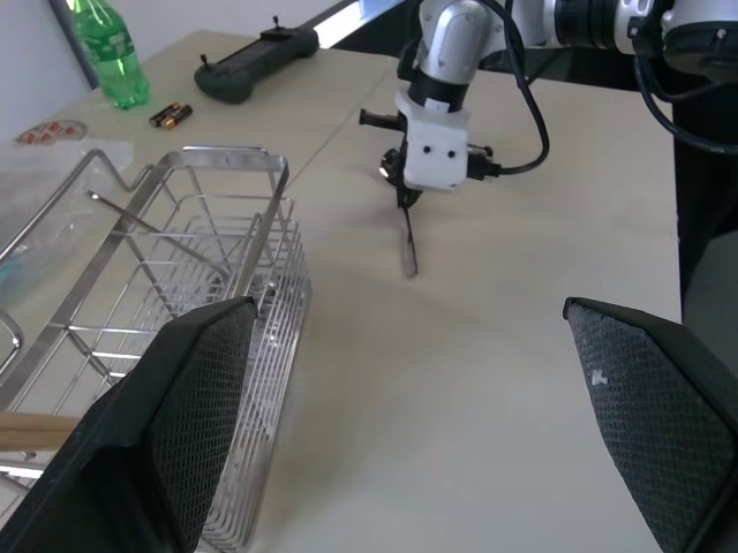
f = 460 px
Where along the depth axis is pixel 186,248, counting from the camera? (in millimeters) 281 mm
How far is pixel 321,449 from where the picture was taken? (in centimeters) 29.4 cm
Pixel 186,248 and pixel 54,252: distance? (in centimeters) 21.0 cm
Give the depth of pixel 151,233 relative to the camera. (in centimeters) 26.2 cm
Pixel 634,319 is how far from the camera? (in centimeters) 7.8 cm
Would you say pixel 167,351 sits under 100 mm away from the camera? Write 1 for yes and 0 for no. 1
